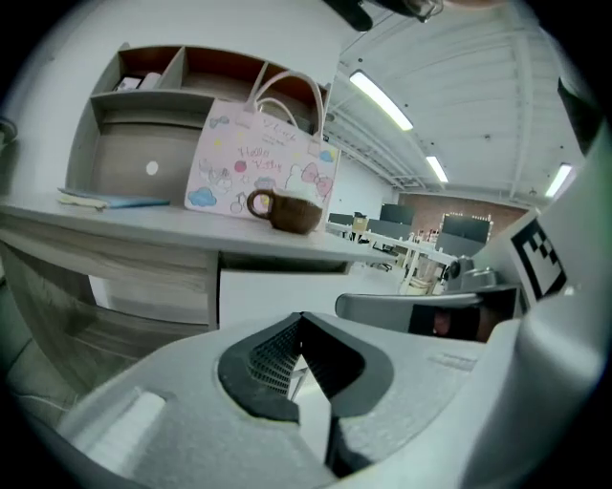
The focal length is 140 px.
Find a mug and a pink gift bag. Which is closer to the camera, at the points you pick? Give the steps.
Mug: pixel (292, 213), depth ≈ 22.4 cm
Pink gift bag: pixel (247, 150), depth ≈ 26.6 cm
Comparison: 22.4 < 26.6
Closer: mug
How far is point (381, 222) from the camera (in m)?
2.305
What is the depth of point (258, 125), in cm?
26.1
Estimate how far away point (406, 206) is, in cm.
200.7
